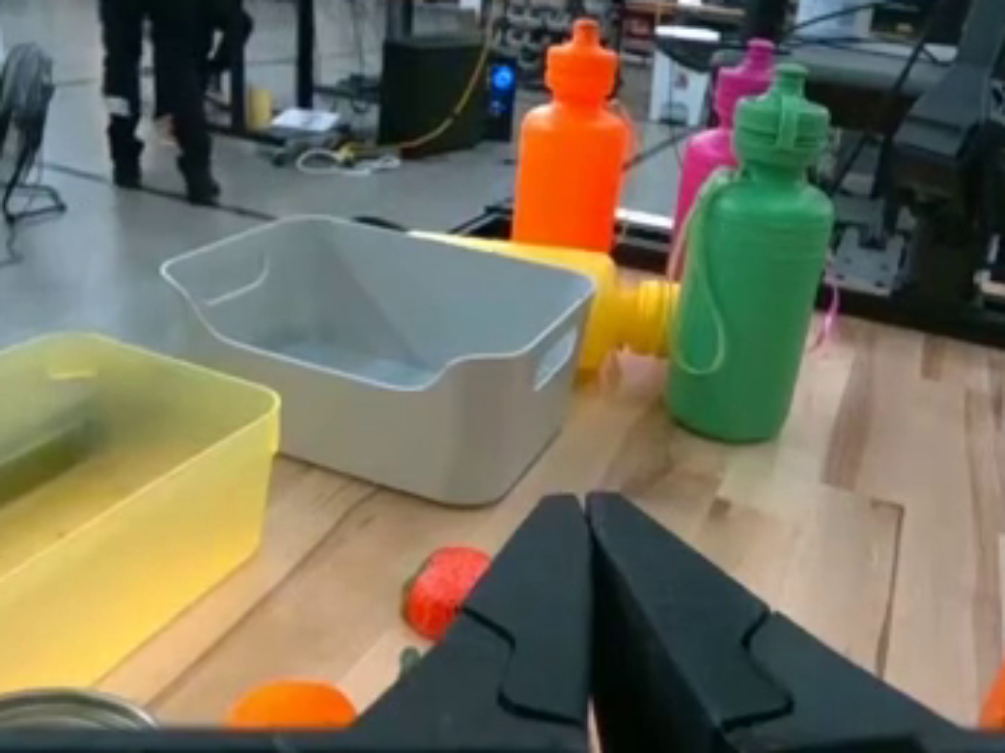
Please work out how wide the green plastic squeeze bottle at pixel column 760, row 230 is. Something like 6.9 cm.
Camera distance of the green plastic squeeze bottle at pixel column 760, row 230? Maybe 46.7 cm.
